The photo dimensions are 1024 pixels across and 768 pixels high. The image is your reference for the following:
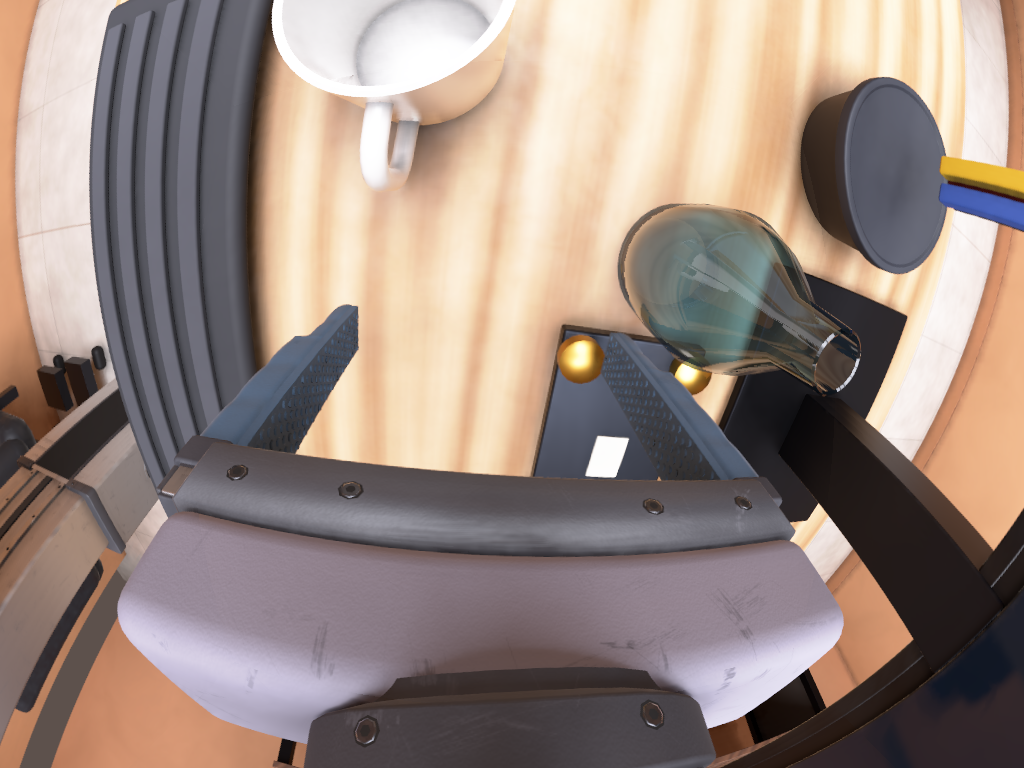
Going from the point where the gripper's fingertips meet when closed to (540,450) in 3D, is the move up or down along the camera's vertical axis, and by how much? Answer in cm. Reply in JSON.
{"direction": "down", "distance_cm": 6.9}

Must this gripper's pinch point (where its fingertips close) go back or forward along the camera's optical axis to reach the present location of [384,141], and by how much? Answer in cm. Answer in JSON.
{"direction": "back", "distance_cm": 7.8}

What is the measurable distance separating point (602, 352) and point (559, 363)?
1.03 inches

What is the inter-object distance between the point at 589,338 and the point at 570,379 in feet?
0.088

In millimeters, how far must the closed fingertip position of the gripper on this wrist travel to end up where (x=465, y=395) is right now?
74

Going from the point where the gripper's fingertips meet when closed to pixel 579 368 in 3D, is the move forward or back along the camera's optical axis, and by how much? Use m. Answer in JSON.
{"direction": "forward", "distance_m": 0.029}

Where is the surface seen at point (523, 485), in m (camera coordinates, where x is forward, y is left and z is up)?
(0.078, -0.002, -0.020)

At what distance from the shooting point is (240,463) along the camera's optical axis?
0.068 meters

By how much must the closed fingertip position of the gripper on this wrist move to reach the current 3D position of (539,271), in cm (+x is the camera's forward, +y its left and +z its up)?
(3.0, -3.0, 4.4)

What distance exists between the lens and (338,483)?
70 millimetres

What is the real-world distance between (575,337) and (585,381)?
2.7cm

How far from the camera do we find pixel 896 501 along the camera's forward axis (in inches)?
6.67

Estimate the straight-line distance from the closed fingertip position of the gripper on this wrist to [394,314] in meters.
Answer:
0.072

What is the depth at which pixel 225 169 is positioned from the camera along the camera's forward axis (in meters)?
0.166

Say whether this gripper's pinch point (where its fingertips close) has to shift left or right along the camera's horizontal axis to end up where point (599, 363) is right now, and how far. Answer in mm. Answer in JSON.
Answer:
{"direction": "right", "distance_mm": 65}

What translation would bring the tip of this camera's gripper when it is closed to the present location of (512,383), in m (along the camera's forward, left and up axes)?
(0.063, -0.015, -0.022)

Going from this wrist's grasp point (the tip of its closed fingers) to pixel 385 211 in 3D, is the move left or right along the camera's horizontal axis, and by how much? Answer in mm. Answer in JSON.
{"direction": "left", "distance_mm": 58}

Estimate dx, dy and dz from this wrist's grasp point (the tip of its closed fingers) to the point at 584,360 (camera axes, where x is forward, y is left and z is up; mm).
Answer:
(27, -56, -9)

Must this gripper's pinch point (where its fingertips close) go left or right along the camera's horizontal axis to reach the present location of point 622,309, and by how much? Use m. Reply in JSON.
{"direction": "right", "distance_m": 0.084}

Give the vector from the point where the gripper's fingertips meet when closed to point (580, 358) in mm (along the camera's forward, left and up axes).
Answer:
(26, -53, -8)
